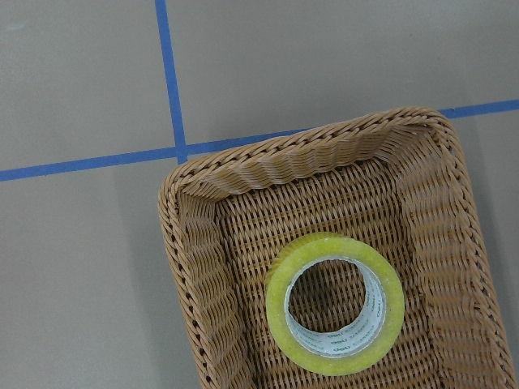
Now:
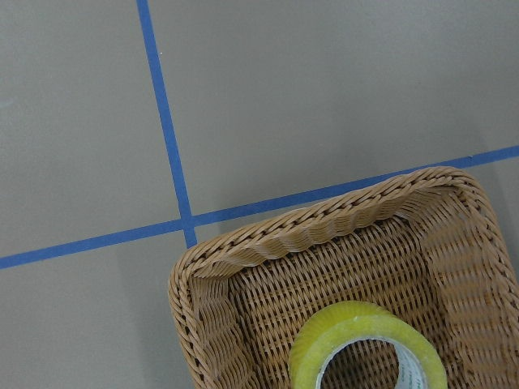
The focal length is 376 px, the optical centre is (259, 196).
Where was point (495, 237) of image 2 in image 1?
[461, 175]
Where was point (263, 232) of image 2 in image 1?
[247, 155]
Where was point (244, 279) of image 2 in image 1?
[230, 206]
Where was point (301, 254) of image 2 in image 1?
[284, 186]
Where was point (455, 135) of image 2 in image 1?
[441, 88]
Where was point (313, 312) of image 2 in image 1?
[291, 239]
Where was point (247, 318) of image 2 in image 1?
[230, 240]
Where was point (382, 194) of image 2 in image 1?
[360, 128]
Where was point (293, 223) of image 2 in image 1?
[276, 148]
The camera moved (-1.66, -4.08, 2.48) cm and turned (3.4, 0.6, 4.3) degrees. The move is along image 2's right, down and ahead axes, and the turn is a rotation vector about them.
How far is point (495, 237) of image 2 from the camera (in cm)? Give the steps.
In image 1: (461, 175)
Lens distortion: small
Without the rotation = (461, 175) rotated by (-3.4, -0.6, -4.3) degrees = (454, 183)
Parallax in y = 183 - 237 = -54 px
Pixels from centre = 183 - 196 = -13 px
Depth = (focal length * move down - pixels from centre * move ahead) / parallax = (376 * (-4.08) - (-13) * 2.48) / (-54) = (-1534.08 - (-32.24)) / (-54) = -1501.84 / (-54) = 27.8 cm
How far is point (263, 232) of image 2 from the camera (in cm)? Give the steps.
In image 1: (247, 155)
Lens distortion: small
Without the rotation = (247, 155) rotated by (-3.4, -0.6, -4.3) degrees = (241, 179)
Parallax in y = 179 - 232 = -53 px
Pixels from centre = 179 - 196 = -17 px
Depth = (focal length * move down - pixels from centre * move ahead) / parallax = (376 * (-4.08) - (-17) * 2.48) / (-53) = (-1534.08 - (-42.16)) / (-53) = -1491.92 / (-53) = 28.1 cm
